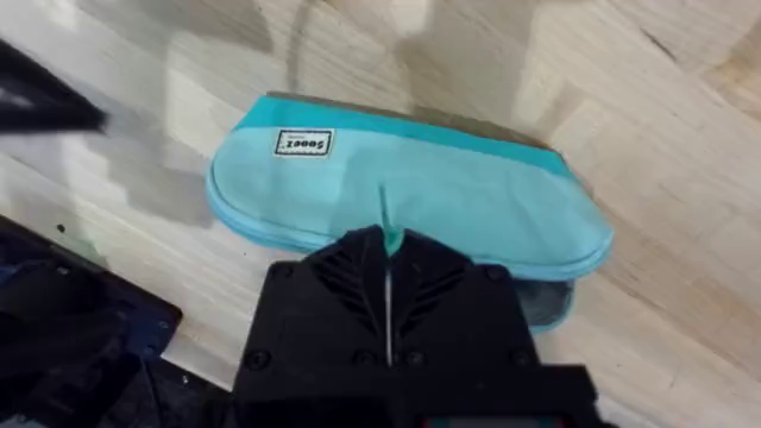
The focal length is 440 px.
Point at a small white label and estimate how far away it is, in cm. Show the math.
Position in the image: (302, 143)
Endpoints: (276, 142), (329, 142)
Apparent size = 329 - 276 = 53 px
Real size ≈ 3.2 cm
Distance = focal length · real size / apparent size = 440 · 3.2 / 53 = 26.6 cm
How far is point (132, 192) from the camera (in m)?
0.34
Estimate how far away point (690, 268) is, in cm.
31.7
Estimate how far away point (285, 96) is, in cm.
28.8
